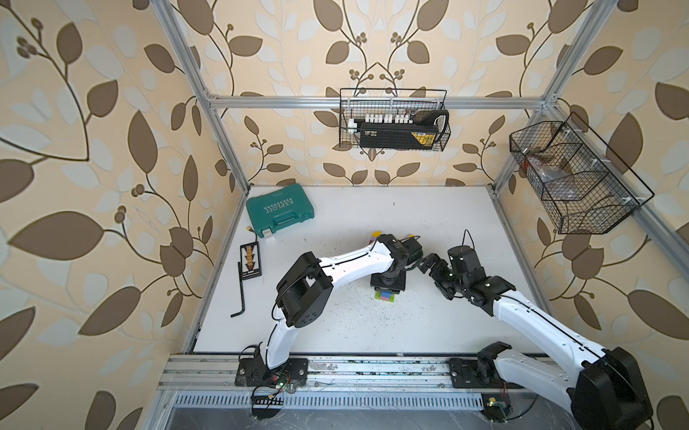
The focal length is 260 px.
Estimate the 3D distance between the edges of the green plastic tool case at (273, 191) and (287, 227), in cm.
18.0
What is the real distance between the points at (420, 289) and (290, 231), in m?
0.549
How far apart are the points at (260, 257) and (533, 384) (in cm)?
88.2
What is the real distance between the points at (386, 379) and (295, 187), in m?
0.808
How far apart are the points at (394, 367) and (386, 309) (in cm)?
17.2
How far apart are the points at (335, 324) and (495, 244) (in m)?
0.682
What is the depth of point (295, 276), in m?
0.522
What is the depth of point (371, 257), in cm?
58.6
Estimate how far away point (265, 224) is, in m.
1.037
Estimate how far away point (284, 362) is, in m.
0.652
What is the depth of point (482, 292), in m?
0.590
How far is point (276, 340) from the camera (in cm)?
57.8
